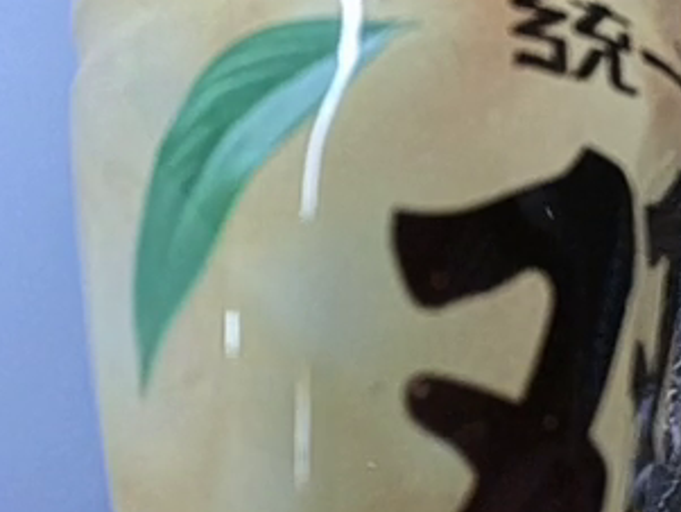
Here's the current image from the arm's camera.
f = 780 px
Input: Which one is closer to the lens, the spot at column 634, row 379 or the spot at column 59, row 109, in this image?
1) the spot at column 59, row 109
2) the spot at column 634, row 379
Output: 2
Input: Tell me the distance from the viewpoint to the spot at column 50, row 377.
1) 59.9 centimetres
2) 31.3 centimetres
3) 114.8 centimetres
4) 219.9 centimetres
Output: 1
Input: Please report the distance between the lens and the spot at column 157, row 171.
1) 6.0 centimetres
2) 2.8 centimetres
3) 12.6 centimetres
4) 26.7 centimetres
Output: 1
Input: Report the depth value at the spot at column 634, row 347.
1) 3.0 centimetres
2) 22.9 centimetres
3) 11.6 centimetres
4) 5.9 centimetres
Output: 4
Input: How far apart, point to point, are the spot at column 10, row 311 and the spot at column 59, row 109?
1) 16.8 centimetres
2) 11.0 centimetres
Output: 1
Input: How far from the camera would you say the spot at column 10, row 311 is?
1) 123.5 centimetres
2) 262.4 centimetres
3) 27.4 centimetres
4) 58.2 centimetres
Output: 4
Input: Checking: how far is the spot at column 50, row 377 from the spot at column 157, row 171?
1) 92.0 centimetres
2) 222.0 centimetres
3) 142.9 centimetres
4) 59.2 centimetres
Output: 4
